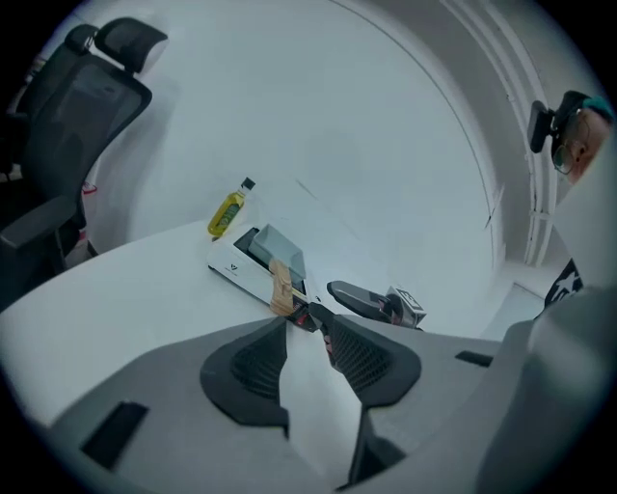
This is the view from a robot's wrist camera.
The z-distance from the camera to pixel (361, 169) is five hundred twenty-two millimetres.
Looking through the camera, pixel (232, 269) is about two hundred ninety-one millimetres away.
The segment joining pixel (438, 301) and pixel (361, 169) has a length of one thousand one hundred forty-seven millimetres.
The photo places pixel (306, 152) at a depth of four hundred seventy-nine millimetres.
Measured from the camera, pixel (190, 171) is four hundred twenty-nine millimetres away.
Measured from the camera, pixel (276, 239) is five hundred thirteen millimetres away.
